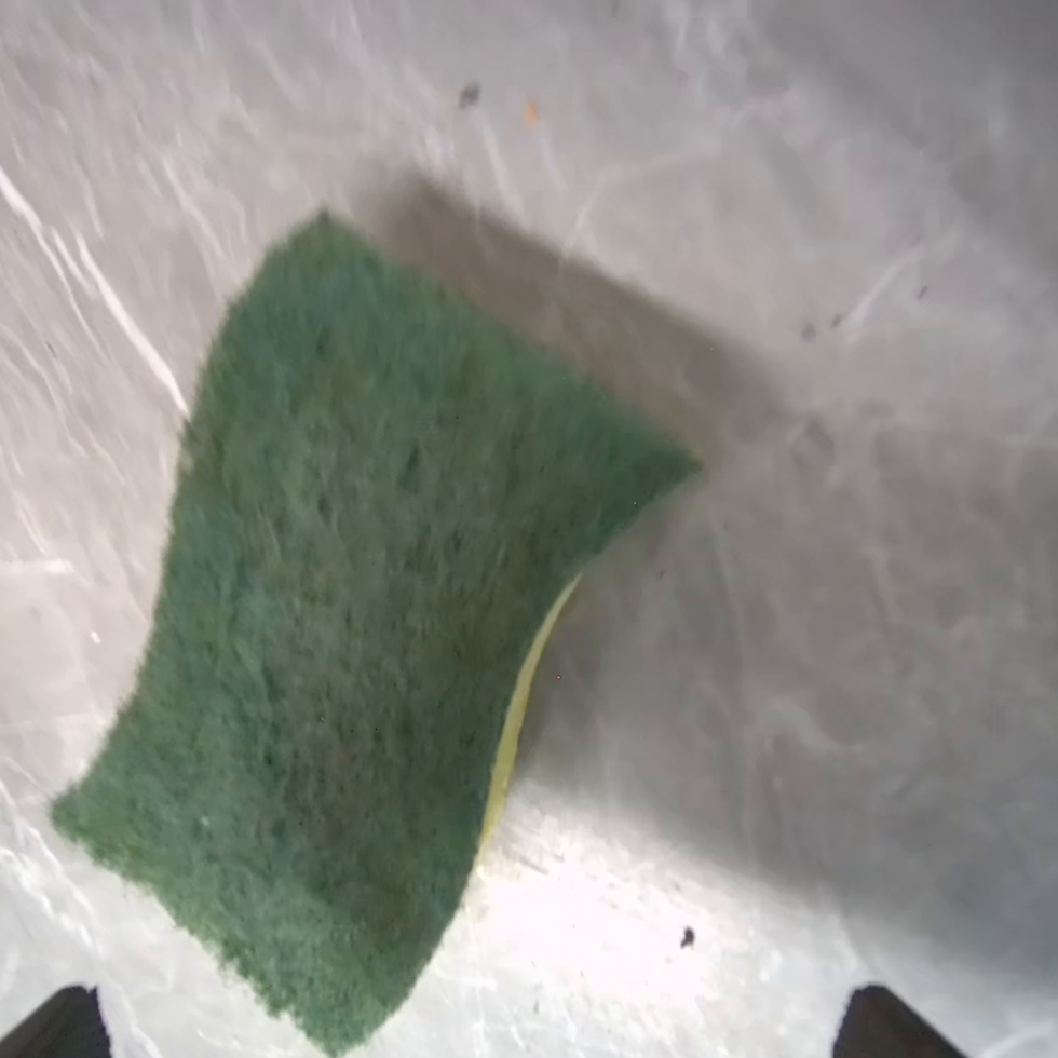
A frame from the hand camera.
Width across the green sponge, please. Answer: 6.2cm
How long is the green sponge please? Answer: 10.8cm
